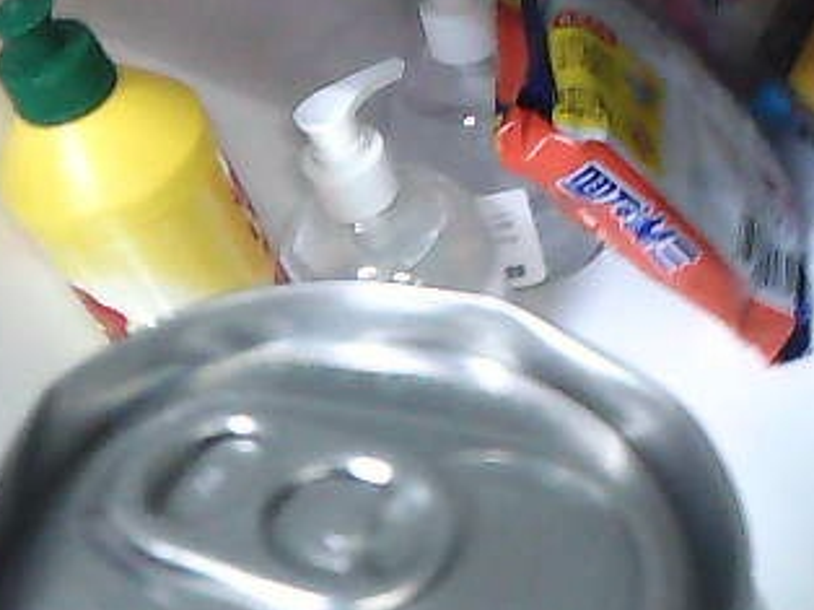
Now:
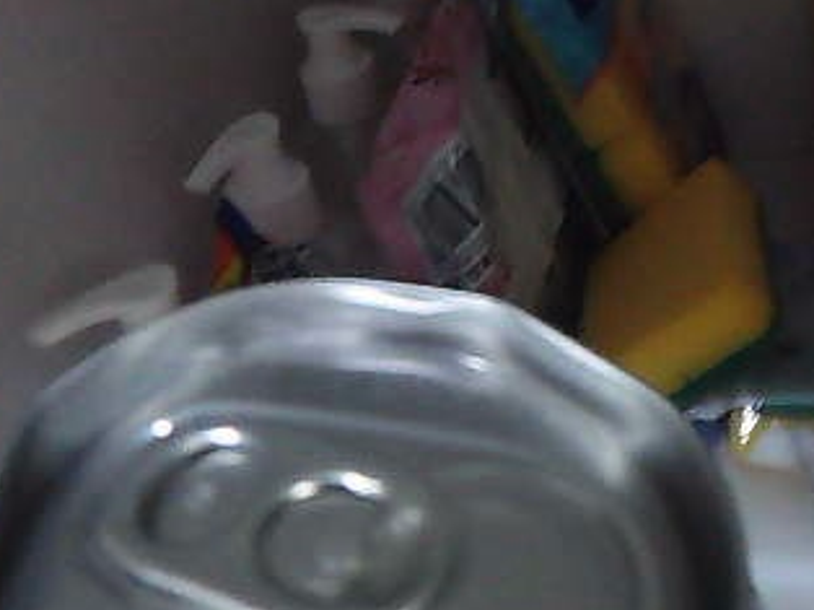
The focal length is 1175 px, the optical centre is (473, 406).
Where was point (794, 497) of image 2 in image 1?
out of view
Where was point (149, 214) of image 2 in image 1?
out of view
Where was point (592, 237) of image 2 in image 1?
out of view
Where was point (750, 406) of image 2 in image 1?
out of view
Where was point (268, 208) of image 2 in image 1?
out of view
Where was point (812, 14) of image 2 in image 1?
out of view
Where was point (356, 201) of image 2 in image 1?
out of view
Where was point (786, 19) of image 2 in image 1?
out of view
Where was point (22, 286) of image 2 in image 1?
out of view
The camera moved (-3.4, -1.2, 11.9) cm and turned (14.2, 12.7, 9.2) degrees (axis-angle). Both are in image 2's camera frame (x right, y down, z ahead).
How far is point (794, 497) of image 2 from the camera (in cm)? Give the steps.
Match in image 1: out of view, so can't triangulate
Depth by eye ≈ 41.1 cm
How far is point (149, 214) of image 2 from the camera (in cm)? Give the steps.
Match in image 1: out of view, so can't triangulate
Depth by eye ≈ 40.4 cm
